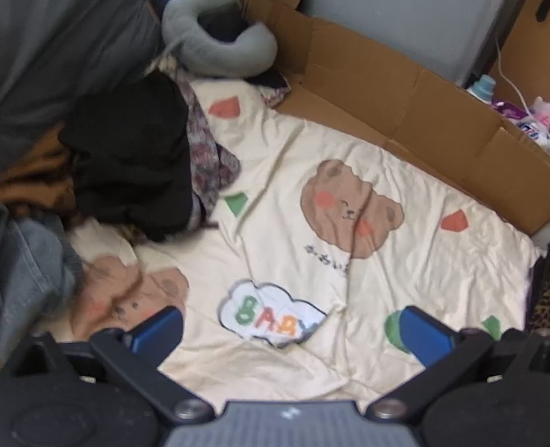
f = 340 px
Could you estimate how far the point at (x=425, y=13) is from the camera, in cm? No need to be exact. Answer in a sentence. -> The distance from the camera to the point at (x=425, y=13) is 55 cm.
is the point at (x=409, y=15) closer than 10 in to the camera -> no
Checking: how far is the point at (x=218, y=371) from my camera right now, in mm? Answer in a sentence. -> From where the picture was taken, the point at (x=218, y=371) is about 435 mm away.
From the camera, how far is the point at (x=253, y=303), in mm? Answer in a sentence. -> From where the picture was taken, the point at (x=253, y=303) is about 499 mm away.
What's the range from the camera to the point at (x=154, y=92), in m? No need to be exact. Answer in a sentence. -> In this image, the depth of the point at (x=154, y=92) is roughly 0.63 m.
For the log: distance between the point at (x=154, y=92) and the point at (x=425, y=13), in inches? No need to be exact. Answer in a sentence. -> The 3D distance between the point at (x=154, y=92) and the point at (x=425, y=13) comes to 24 in.
